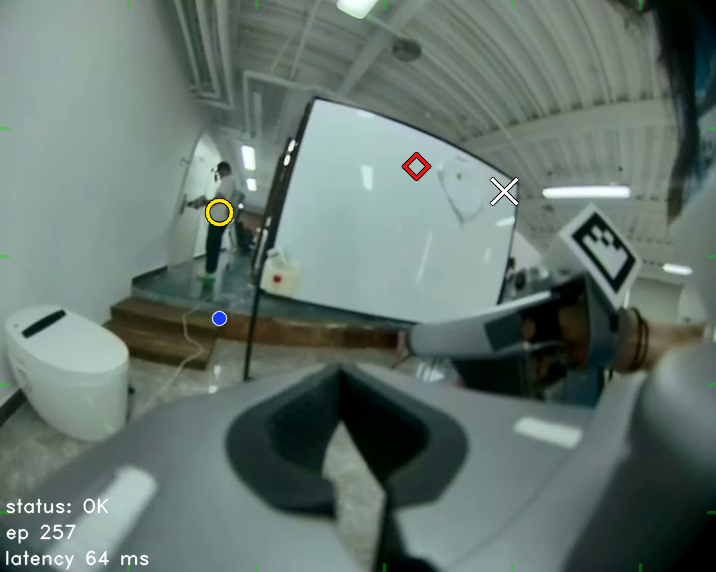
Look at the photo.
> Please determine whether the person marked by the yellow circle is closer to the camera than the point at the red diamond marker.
no
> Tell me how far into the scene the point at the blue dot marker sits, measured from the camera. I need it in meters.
1.60
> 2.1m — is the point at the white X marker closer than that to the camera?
yes
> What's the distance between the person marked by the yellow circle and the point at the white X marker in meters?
2.94
